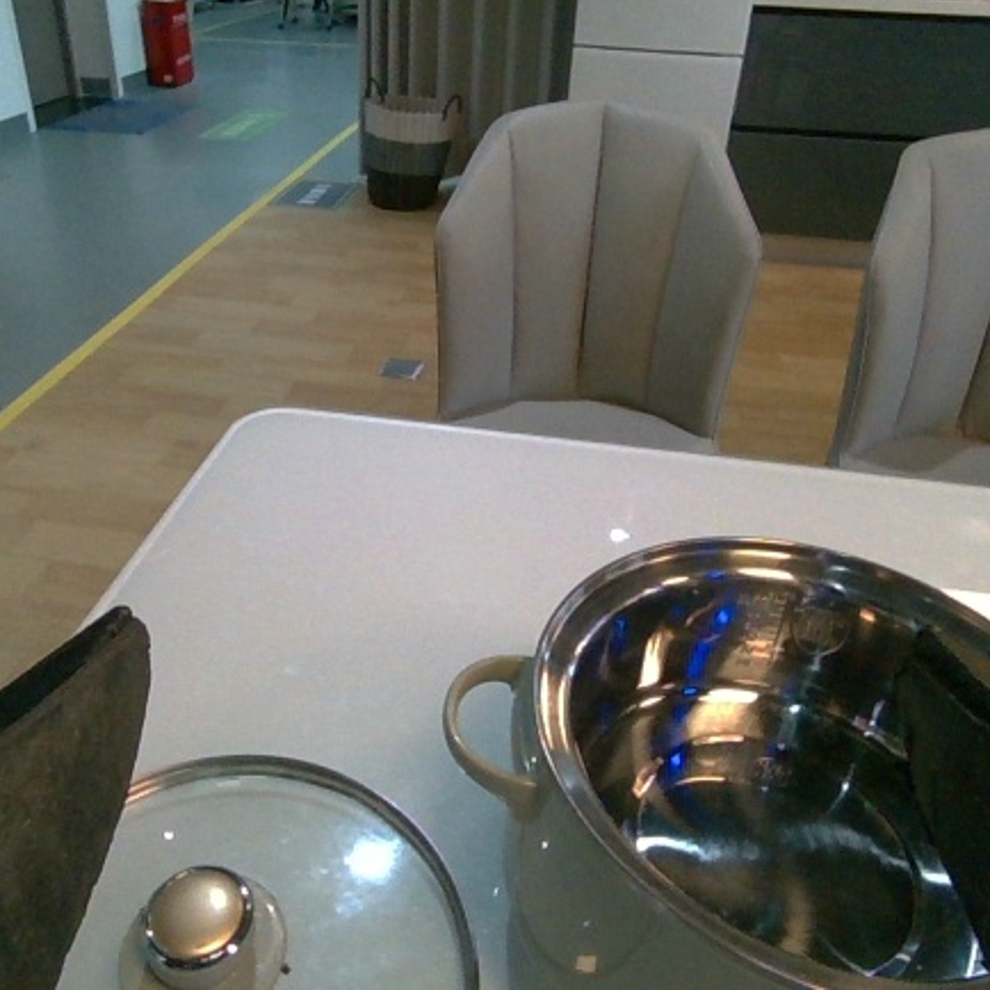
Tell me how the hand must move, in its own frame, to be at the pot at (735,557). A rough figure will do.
The gripper should go 14 centimeters to the right, 20 centimeters down and 29 centimeters forward.
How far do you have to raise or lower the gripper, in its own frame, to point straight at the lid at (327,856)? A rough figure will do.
The up/down offset of the lid at (327,856) from the tool axis, in the gripper frame, is 34 centimeters down.
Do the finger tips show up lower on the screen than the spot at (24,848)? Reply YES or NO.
NO.
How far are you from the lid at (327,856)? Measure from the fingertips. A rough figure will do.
Close to 41 centimeters.
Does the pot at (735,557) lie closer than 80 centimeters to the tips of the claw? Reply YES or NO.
YES
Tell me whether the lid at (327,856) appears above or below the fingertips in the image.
In the image, the lid at (327,856) is below the fingertips.
